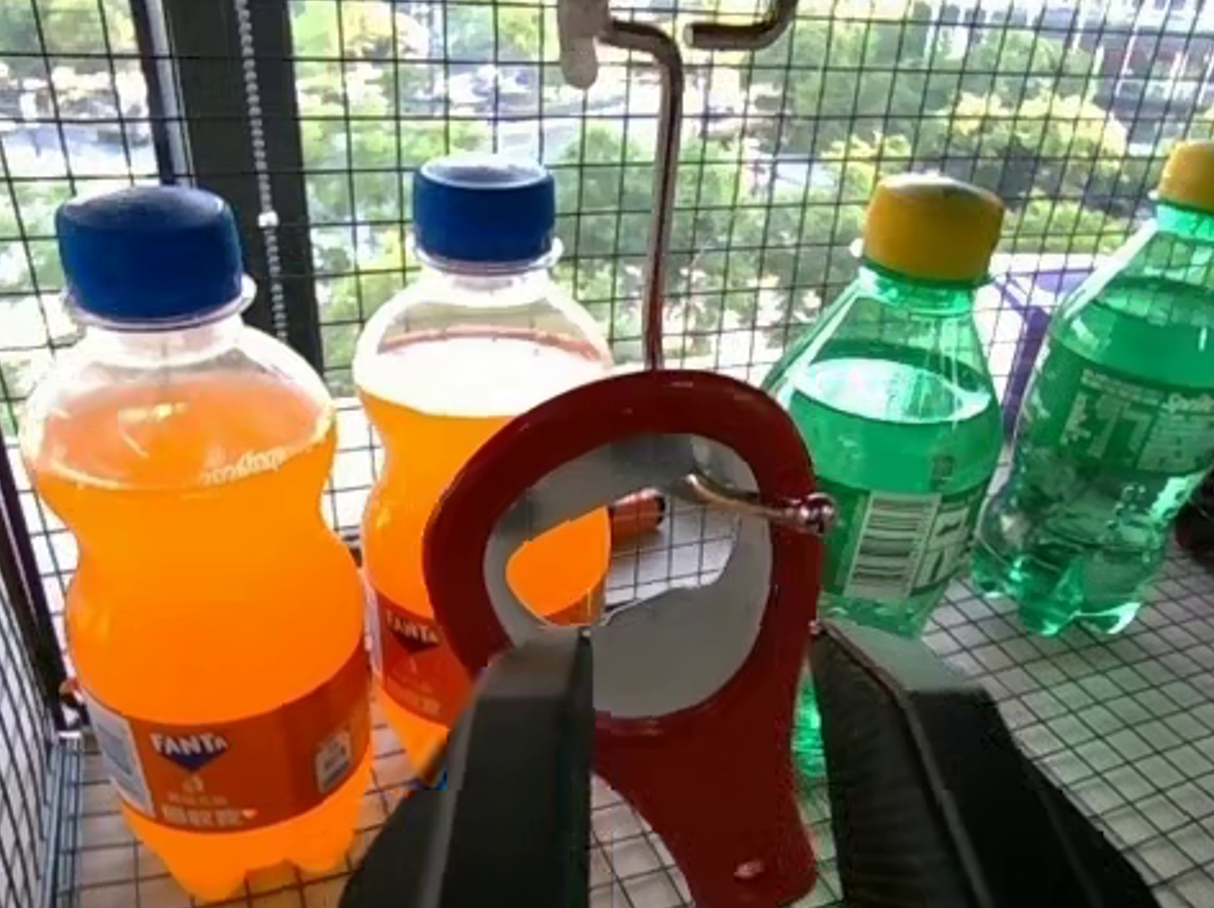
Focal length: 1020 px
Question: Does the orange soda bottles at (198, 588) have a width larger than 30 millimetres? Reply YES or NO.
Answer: YES

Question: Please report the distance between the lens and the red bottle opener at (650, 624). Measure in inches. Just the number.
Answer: 4.8

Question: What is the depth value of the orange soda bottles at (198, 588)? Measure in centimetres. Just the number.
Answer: 19.7

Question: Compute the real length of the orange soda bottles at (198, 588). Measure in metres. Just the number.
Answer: 0.153

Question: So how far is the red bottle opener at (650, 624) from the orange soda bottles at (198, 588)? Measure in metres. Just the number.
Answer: 0.114

